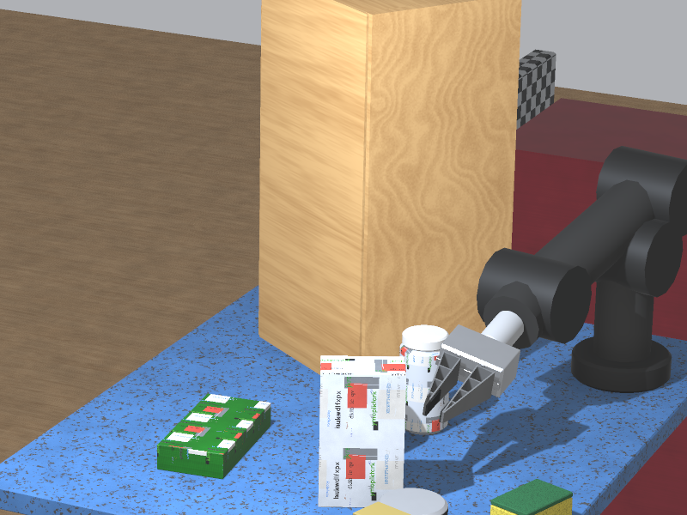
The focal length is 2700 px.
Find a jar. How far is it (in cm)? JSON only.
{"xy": [422, 377], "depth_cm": 344.8}
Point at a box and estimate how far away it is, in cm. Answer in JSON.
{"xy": [214, 436], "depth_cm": 337.8}
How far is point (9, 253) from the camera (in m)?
6.577
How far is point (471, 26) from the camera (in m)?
3.496
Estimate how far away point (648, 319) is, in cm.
363.4
